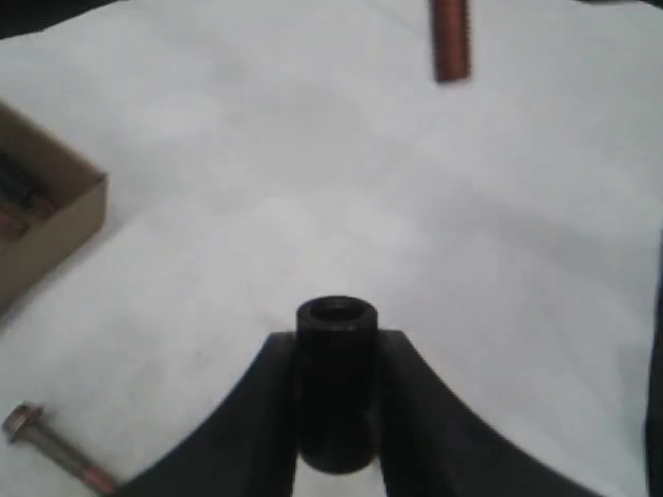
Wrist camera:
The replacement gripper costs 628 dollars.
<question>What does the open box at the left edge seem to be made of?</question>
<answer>It seems to be made of brown cardboard.</answer>
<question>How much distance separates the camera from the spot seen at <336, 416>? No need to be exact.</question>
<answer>11 cm.</answer>
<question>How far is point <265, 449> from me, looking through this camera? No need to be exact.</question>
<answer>8 cm.</answer>
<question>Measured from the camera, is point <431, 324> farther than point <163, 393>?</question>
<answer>Yes.</answer>
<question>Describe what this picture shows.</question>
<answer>A blurry view of a pale surface shows a black cylinder between dark gripper fingers, with a bolt at the lower left, part of an open box on the left and a reddish-brown rod at the top.</answer>
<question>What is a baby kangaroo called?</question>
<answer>A joey</answer>
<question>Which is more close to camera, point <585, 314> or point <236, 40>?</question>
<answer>Point <585, 314>.</answer>
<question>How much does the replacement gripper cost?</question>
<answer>628 dollars</answer>
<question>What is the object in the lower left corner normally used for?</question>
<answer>It is normally used for fastening parts together.</answer>
